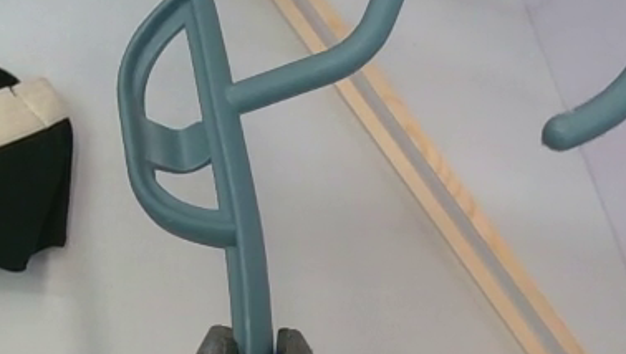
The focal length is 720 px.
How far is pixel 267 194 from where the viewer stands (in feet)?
1.80

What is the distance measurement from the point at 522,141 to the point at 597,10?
0.21 m

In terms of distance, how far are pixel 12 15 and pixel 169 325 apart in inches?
9.92

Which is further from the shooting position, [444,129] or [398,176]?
[444,129]

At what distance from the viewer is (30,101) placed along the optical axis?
44.6 cm

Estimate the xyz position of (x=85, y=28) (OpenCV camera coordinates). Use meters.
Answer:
(-0.171, -0.110, 0.541)

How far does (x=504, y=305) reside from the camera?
0.61m

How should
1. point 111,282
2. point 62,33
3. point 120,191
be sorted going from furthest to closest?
point 62,33 > point 120,191 > point 111,282

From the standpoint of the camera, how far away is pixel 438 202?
636 millimetres

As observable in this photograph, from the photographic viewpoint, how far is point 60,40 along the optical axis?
1.712 ft

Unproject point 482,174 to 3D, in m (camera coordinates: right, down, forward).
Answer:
(0.163, -0.001, 0.707)

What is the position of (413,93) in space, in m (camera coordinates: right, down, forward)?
(0.096, -0.079, 0.720)

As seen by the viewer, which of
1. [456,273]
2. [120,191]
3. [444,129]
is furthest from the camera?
[444,129]

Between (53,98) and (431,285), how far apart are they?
0.33 m

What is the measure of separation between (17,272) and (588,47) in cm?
70.3

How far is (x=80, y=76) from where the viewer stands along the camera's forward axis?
0.51m

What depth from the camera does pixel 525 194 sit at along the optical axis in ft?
2.39

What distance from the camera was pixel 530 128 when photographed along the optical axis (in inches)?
31.51

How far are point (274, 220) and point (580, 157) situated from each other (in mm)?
436

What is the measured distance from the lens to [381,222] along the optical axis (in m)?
0.60

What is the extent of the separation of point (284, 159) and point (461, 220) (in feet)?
0.58

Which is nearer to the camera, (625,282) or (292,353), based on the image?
(292,353)

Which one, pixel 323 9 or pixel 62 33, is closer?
pixel 62 33
